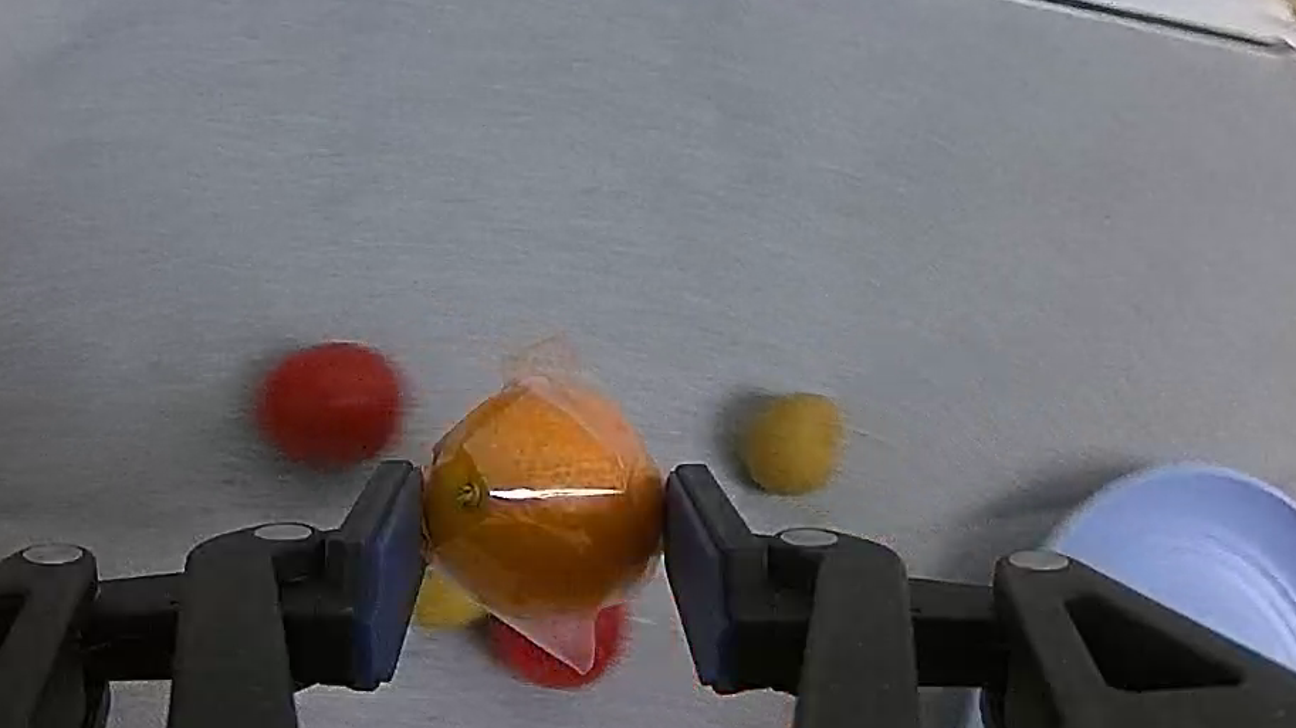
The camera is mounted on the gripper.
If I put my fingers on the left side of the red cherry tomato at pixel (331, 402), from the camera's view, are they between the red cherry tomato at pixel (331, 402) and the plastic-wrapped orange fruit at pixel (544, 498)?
no
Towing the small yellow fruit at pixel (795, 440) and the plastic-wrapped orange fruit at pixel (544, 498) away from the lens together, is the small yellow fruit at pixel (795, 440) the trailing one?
no
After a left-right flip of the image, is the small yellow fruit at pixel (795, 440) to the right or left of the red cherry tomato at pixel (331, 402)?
left
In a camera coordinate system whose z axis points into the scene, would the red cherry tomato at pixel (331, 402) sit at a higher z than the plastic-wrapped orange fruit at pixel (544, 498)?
yes
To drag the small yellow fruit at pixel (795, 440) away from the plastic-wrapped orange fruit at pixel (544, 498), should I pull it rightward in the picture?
yes
